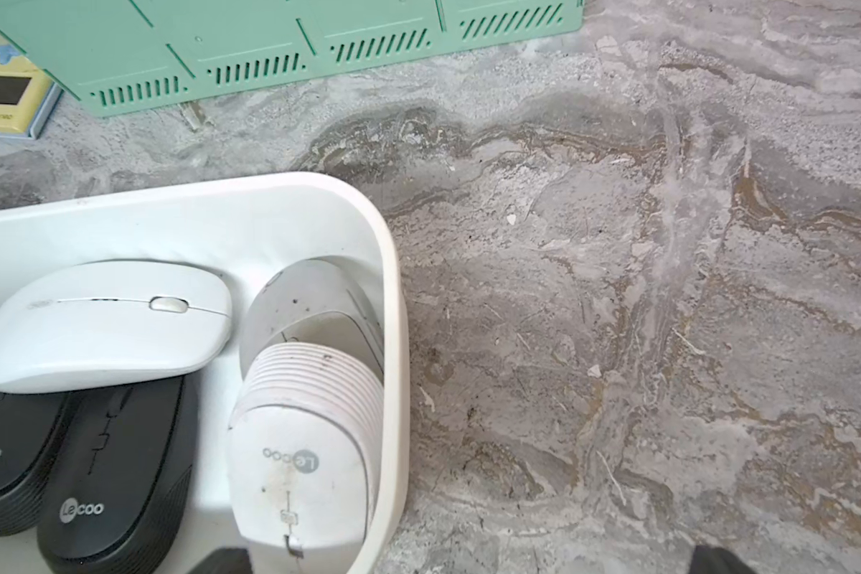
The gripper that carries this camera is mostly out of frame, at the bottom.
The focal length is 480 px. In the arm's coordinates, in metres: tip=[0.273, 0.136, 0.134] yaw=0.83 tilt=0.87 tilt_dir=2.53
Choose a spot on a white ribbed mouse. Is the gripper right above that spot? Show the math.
White ribbed mouse: at (303, 471)
Going straight down, the gripper lands at: (520, 540)
Offset right in the picture ≈ -0.073 m
Offset up in the picture ≈ 0.022 m
Picture right, in the arm's axes = (cos(yaw), sin(yaw)) = (cos(0.83), sin(0.83)) = (0.675, 0.738)
Picture up, in the arm's axes = (-sin(yaw), cos(yaw)) = (-0.738, 0.675)
Move = offset right · picture right + offset up · picture up = -0.073 · (0.675, 0.738) + 0.022 · (-0.738, 0.675) = (-0.066, -0.039) m
New position = tip + move = (0.273, 0.136) + (-0.066, -0.039) = (0.207, 0.097) m
Distance to move = √((-0.066)² + (-0.039)²) = 0.077 m
Lined up (within 0.02 m)? 0.077 ≥ 0.02, so no
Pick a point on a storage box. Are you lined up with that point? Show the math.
Storage box: at (394, 291)
Going straight down, the gripper lands at: (520, 540)
Offset right in the picture ≈ -0.041 m
Offset up in the picture ≈ 0.082 m
Picture right, in the arm's axes = (cos(yaw), sin(yaw)) = (cos(0.83), sin(0.83)) = (0.675, 0.738)
Picture up, in the arm's axes = (-sin(yaw), cos(yaw)) = (-0.738, 0.675)
Move = offset right · picture right + offset up · picture up = -0.041 · (0.675, 0.738) + 0.082 · (-0.738, 0.675) = (-0.088, 0.025) m
New position = tip + move = (0.273, 0.136) + (-0.088, 0.025) = (0.185, 0.161) m
Distance to move = √((-0.088)² + 0.025²) = 0.091 m
Lined up (within 0.02 m)? 0.091 ≥ 0.02, so no
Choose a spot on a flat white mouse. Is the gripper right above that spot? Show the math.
Flat white mouse: at (104, 326)
Going straight down, the gripper lands at: (520, 540)
Offset right in the picture ≈ -0.187 m
Offset up in the picture ≈ 0.084 m
Picture right, in the arm's axes = (cos(yaw), sin(yaw)) = (cos(0.83), sin(0.83)) = (0.675, 0.738)
Picture up, in the arm's axes = (-sin(yaw), cos(yaw)) = (-0.738, 0.675)
Move = offset right · picture right + offset up · picture up = -0.187 · (0.675, 0.738) + 0.084 · (-0.738, 0.675) = (-0.188, -0.081) m
New position = tip + move = (0.273, 0.136) + (-0.188, -0.081) = (0.085, 0.055) m
Distance to move = √((-0.188)² + (-0.081)²) = 0.205 m
Lined up (within 0.02 m)? 0.205 ≥ 0.02, so no
